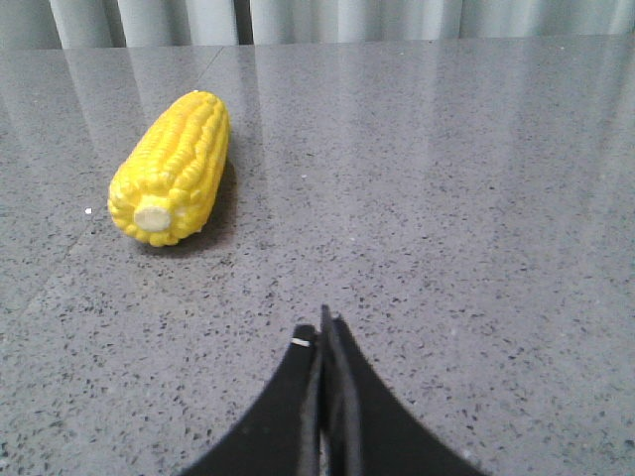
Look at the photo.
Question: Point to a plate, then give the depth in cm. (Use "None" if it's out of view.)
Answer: None

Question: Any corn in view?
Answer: yes

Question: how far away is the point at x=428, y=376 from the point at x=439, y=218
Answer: Looks like 11.2 centimeters.

